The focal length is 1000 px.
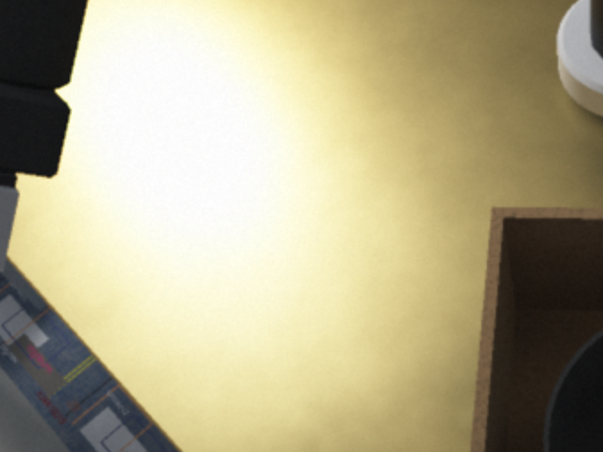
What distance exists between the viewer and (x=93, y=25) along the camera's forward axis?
0.944m

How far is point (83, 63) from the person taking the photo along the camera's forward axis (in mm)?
921

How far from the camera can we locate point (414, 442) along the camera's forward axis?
2.144ft

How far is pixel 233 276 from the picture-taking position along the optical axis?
762 millimetres

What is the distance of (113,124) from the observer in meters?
0.874

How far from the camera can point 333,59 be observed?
85.6 cm
